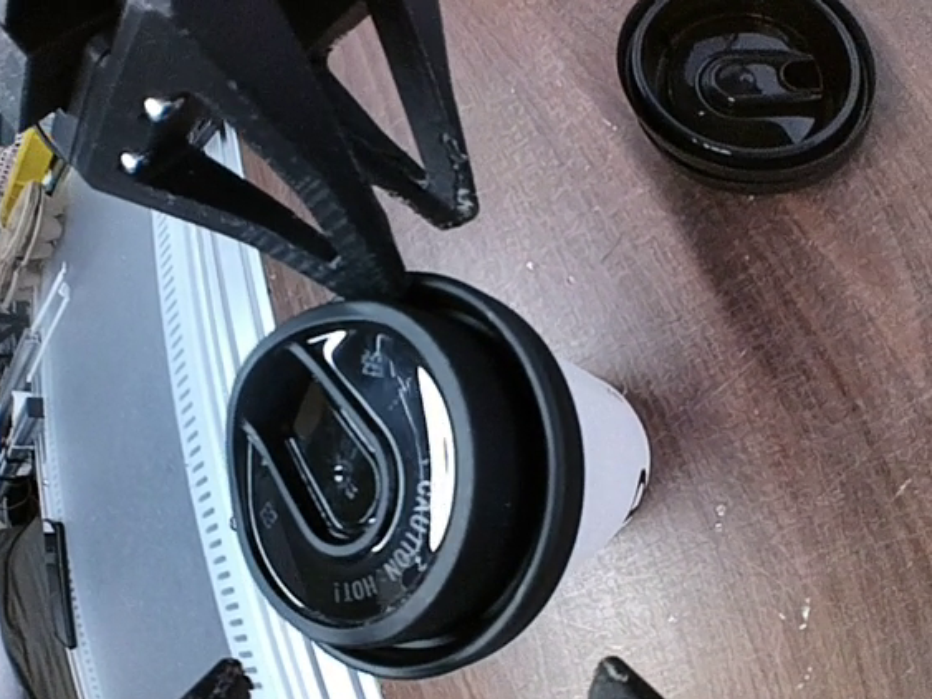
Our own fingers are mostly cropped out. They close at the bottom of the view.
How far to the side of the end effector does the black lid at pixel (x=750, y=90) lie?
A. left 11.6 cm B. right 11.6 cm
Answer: B. right 11.6 cm
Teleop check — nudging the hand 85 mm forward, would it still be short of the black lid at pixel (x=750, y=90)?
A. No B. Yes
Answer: B. Yes
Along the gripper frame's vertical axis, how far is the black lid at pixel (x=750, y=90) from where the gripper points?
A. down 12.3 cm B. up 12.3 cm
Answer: B. up 12.3 cm
